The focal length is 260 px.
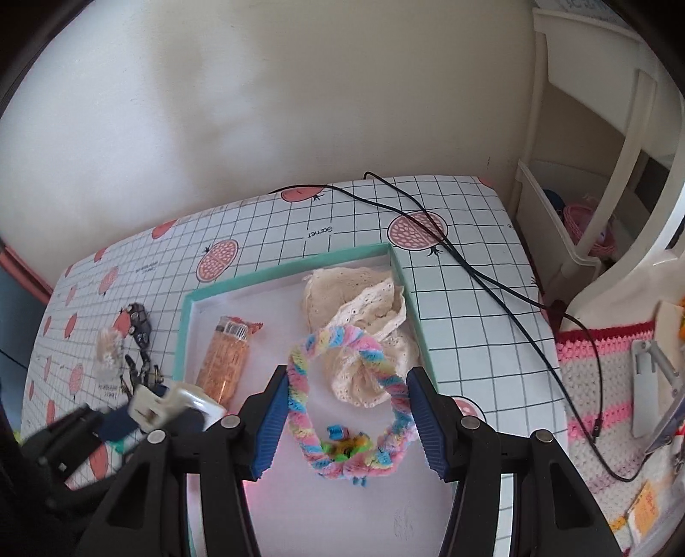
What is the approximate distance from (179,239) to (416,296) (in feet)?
1.264

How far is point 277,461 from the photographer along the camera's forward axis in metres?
0.186

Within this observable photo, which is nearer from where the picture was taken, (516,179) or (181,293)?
(181,293)

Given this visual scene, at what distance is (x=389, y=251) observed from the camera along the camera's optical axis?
246mm

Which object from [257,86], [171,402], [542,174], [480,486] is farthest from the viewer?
[542,174]

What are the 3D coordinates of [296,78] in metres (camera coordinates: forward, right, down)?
(0.267, -0.072, -0.315)

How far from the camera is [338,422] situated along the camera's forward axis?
197mm

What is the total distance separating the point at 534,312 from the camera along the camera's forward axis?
0.210 metres

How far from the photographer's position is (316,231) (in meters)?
0.312

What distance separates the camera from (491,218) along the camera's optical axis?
0.278 metres

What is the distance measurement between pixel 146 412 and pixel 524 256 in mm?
361

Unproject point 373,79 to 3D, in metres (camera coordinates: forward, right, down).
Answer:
(0.266, 0.037, -0.308)

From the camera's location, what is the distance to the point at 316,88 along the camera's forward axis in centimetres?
28.2

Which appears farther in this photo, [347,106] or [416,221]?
[347,106]

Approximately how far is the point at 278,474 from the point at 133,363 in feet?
0.746

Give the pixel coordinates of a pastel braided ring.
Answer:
(347, 394)

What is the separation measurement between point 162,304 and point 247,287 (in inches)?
6.30

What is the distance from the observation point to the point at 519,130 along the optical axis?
0.285 metres
